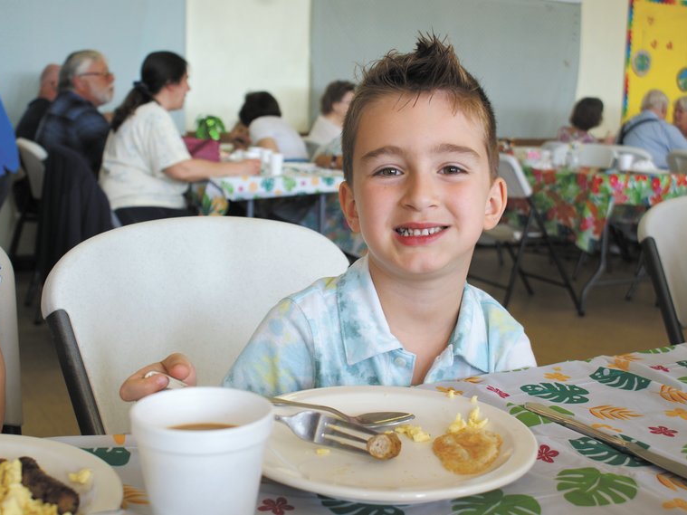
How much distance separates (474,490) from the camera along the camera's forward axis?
1.65 ft

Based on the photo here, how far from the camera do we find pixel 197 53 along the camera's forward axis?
554 cm

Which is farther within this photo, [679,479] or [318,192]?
[318,192]

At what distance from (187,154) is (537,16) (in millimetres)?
4920

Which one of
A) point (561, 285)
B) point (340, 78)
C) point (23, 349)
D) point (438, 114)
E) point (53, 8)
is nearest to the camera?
point (438, 114)

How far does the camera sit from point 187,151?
3.32 meters

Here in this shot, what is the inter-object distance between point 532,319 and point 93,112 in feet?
8.15

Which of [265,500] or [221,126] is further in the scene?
[221,126]

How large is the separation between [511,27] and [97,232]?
511 cm

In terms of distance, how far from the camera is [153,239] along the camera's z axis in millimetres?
1161

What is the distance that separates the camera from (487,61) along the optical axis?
22.6ft

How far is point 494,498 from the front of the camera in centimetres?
53

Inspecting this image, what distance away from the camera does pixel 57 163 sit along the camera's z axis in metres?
3.10

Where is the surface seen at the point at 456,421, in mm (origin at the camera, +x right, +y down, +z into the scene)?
(98, 142, 639)

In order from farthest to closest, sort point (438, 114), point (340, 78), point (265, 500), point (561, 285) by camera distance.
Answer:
point (340, 78)
point (561, 285)
point (438, 114)
point (265, 500)

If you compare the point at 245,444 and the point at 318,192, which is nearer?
the point at 245,444

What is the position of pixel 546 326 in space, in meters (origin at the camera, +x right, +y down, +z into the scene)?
(1.02, 0.35, 3.72)

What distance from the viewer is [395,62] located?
1065mm

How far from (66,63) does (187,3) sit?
5.69 ft

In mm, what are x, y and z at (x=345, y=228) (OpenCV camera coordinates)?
(10, -161, 4094)

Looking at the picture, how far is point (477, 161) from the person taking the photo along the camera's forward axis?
1015mm

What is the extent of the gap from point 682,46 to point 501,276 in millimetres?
4566

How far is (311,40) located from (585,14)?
303 centimetres
